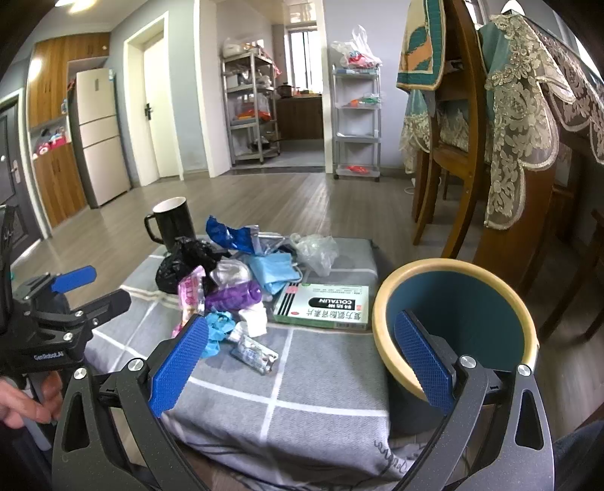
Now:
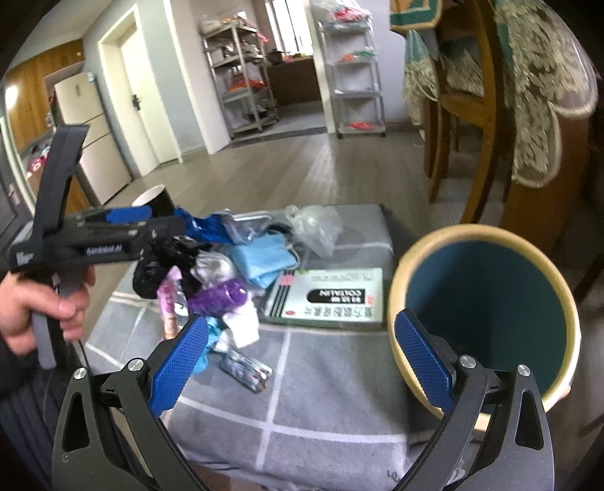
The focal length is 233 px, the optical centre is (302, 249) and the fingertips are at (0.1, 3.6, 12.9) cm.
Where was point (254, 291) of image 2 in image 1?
[264, 295]
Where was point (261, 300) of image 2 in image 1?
[269, 304]
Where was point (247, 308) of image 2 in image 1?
[260, 306]
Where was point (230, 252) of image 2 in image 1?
[248, 261]
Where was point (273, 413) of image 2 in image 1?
[277, 391]
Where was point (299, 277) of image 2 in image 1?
[302, 288]
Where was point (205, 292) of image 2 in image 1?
[221, 291]
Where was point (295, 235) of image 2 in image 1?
[300, 256]
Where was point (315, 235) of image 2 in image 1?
[317, 257]
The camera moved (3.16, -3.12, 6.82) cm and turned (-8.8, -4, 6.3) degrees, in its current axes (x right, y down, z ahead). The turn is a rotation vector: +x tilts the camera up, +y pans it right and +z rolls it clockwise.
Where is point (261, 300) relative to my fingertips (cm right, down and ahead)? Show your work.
In image 1: (269, 304)
Lens distortion: small
Corrected for the turn = (269, 304) rotated by (8.8, 4, -6.3) degrees = (290, 269)
Shift in y = 269 - 300 = -31 px
Pixels from centre = 269 - 249 = 20 px
Depth = (focal length × move down - pixels from centre × move ahead) / shift = (233 × (-3.12) - 20 × 6.82) / (-31) = (-726.96 - 136.4) / (-31) = -863.36 / (-31) = 27.9 cm
Right of the camera ≈ -5.1 cm
Down from the camera ≈ 6.3 cm
From the fingertips = (right, down, depth) - fingertips = (-5.1, 6.3, 27.9) - (0.1, 3.6, 12.9) = (-5.2, 2.7, 15.0) cm
Would the fingertips close on that exact spot? no
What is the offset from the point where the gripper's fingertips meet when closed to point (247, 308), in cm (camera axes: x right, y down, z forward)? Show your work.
In image 1: (260, 306)
Lens distortion: small
Corrected for the turn = (260, 306) rotated by (8.8, 4, -6.3) degrees = (282, 272)
Shift in y = 272 - 308 = -36 px
Pixels from centre = 272 - 249 = 23 px
Depth = (focal length × move down - pixels from centre × move ahead) / shift = (233 × (-3.12) - 23 × 6.82) / (-36) = (-726.96 - 156.86) / (-36) = -883.82 / (-36) = 24.6 cm
Right of the camera ≈ -6.1 cm
Down from the camera ≈ 6.5 cm
From the fingertips = (right, down, depth) - fingertips = (-6.1, 6.5, 24.6) - (0.1, 3.6, 12.9) = (-6.2, 2.9, 11.7) cm
Would the fingertips close on that exact spot? no
